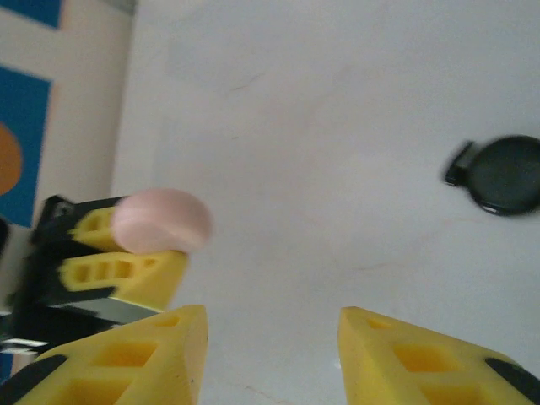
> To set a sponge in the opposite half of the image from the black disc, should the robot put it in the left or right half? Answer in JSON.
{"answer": "left"}
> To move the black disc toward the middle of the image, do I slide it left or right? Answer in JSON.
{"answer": "left"}
